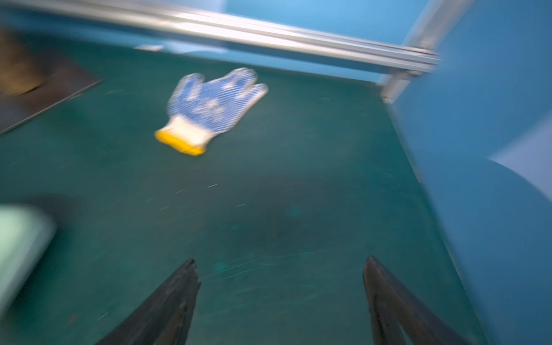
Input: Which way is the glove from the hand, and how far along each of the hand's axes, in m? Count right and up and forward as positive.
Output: (-0.122, 0.013, 0.284)
